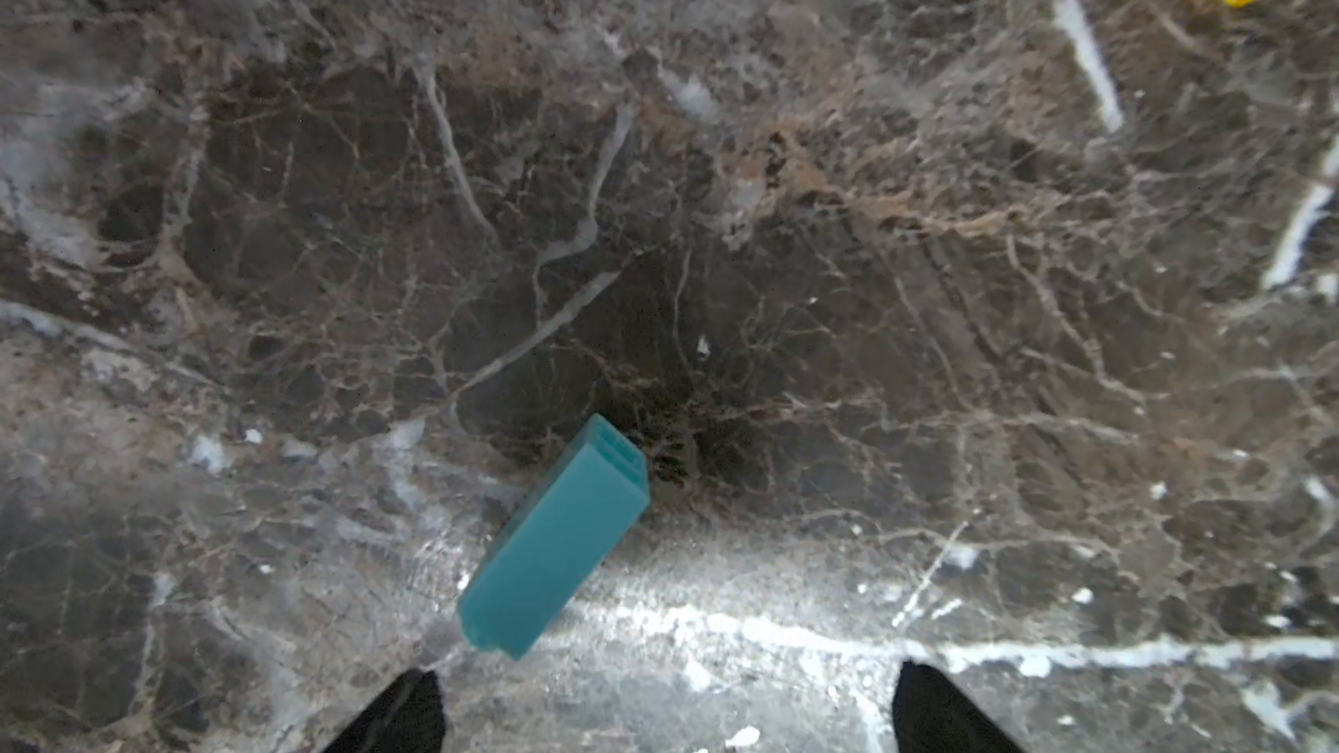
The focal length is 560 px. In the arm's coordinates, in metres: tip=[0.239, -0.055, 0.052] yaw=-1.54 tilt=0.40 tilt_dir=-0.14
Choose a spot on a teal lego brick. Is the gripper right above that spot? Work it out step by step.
Teal lego brick: at (586, 504)
Spot straight below the gripper: (647, 580)
Offset right in the picture ≈ -0.013 m
Offset up in the picture ≈ 0.027 m
Picture right, in the arm's axes = (cos(yaw), sin(yaw)) = (cos(-1.54), sin(-1.54)) = (0.031, -1.000)
Picture up, in the arm's axes = (-sin(yaw), cos(yaw)) = (1.000, 0.031)
Move = offset right * picture right + offset up * picture up = -0.013 * (0.031, -1.000) + 0.027 * (1.000, 0.031) = (0.027, 0.014) m
Goal = tip + move = (0.239, -0.055) + (0.027, 0.014) = (0.266, -0.041) m
Distance to move = sqrt(0.027^2 + 0.014^2) = 0.030 m
Lined up (within 0.02 m)? 0.030 >= 0.02, so no
